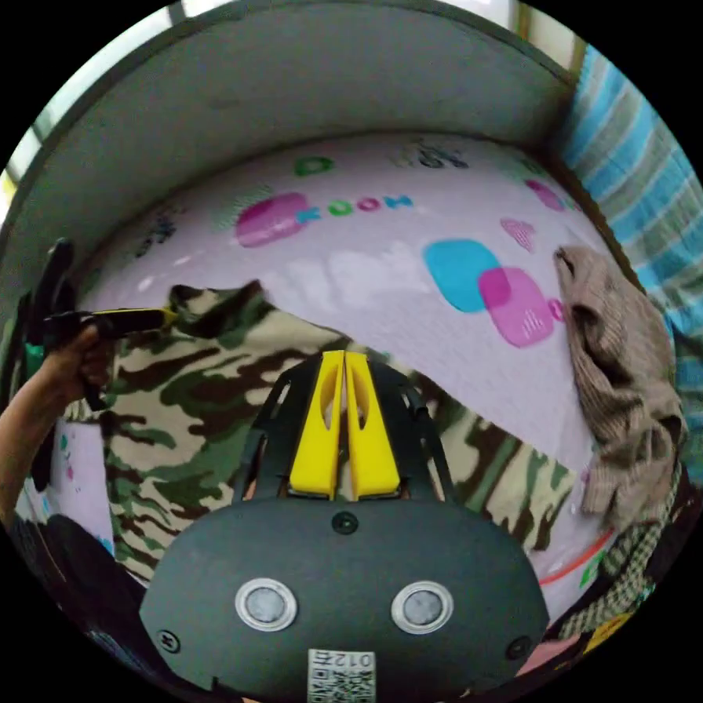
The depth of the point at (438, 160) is 34.9 cm.
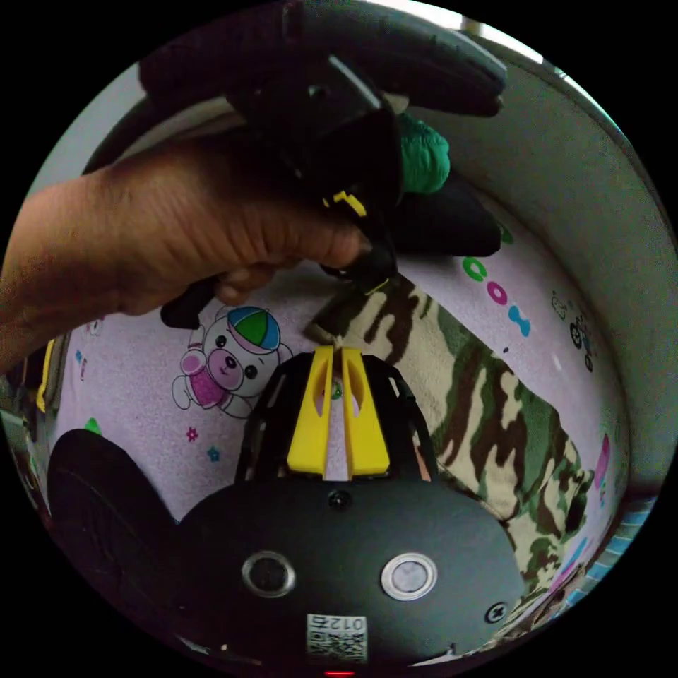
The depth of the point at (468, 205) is 16.0 cm.
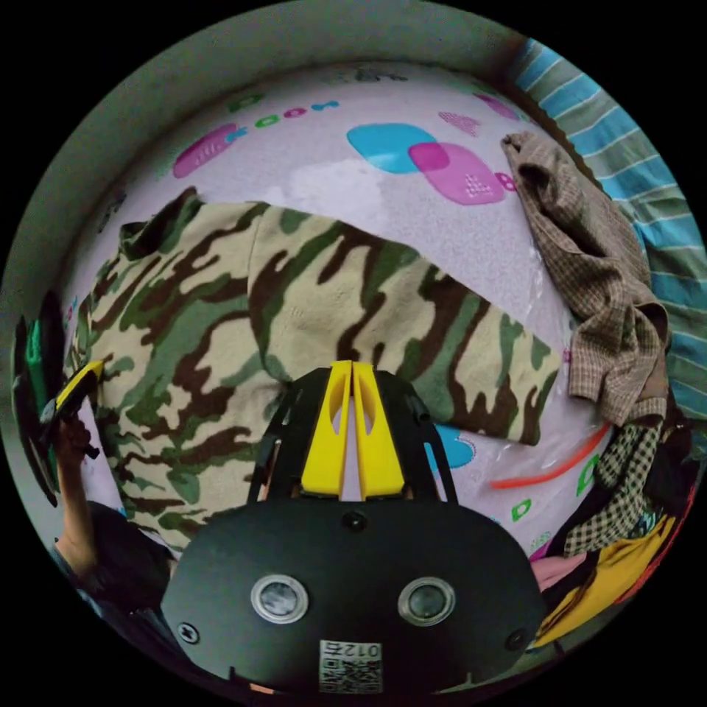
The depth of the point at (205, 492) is 17.5 cm.
